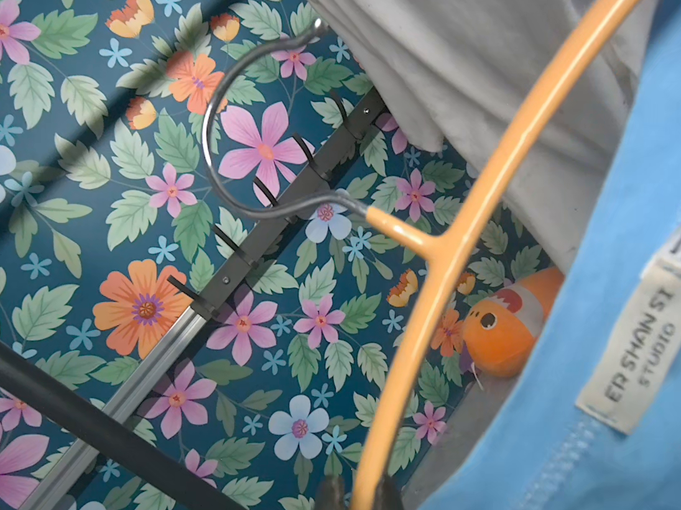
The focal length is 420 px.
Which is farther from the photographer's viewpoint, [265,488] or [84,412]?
[265,488]

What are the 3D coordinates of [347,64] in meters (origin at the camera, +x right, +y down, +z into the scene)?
(0.012, -0.259, 0.610)

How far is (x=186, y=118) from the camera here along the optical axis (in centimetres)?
55.6

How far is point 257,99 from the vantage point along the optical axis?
1.895ft

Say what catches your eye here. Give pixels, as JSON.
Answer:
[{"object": "orange hanger", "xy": [441, 246]}]

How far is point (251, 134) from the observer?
0.576m

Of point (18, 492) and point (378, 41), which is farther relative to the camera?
point (18, 492)

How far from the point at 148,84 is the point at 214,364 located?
0.348 m

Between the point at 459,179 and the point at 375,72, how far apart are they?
0.785 ft

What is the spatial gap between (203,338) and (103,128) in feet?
0.898

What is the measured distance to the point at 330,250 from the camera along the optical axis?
60.9 centimetres

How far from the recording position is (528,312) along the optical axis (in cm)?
55.2

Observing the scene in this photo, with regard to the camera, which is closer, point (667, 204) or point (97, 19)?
point (667, 204)

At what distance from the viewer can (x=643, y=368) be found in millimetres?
99

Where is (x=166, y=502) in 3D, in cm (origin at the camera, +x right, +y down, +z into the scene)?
(-22.5, 30.3, 55.4)

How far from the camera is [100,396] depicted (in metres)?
0.534

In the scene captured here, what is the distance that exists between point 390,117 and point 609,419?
579 millimetres

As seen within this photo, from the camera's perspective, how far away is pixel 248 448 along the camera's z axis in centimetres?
58.1
